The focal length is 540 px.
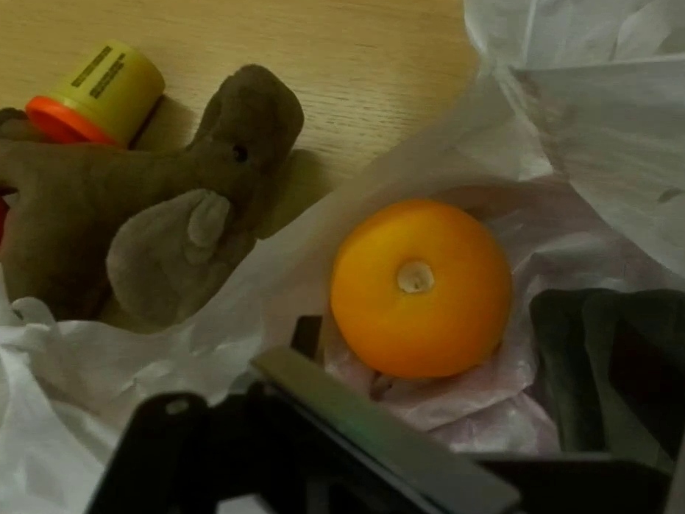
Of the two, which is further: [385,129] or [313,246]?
[385,129]

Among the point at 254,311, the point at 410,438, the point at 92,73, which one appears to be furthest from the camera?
the point at 92,73

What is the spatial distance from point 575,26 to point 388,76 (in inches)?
5.16

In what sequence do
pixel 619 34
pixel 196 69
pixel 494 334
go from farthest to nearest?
pixel 196 69 → pixel 494 334 → pixel 619 34

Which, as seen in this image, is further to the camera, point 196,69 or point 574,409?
point 196,69

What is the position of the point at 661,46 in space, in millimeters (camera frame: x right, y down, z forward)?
(106, -70, 175)

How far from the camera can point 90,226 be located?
24.1 centimetres

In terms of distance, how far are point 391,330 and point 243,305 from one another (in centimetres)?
6.5

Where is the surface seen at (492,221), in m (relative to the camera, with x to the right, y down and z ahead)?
(0.070, -0.017, 0.249)

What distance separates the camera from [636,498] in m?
0.082

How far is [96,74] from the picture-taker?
272mm

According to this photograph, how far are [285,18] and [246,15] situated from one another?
0.024 metres

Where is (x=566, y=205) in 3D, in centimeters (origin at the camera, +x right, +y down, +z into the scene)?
(10.4, -2.4, 24.5)

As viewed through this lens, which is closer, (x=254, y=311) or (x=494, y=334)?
(x=494, y=334)

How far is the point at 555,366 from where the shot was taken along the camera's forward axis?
0.712ft

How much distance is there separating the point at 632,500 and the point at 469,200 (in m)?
0.179

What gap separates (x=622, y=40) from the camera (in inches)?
6.96

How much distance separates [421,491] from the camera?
2.95 inches

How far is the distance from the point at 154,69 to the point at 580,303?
24.1cm

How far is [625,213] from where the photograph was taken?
19.6 cm

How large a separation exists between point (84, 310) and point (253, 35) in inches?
7.01

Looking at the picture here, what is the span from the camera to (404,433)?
0.292ft

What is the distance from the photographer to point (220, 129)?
23.5 cm
